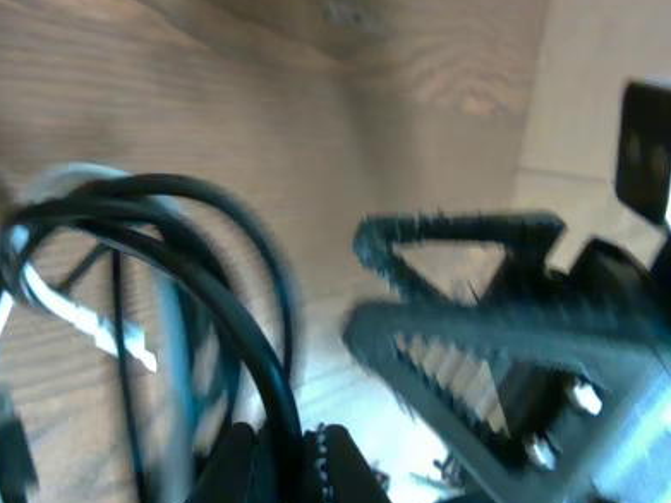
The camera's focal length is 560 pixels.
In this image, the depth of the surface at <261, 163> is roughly 34.5 centimeters.
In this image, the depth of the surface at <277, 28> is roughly 33.2 centimeters.
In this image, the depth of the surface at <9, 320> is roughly 22.5 centimeters.
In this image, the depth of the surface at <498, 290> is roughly 22.6 centimeters.
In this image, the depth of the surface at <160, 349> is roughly 30.3 centimeters.
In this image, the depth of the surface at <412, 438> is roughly 70.8 centimeters.
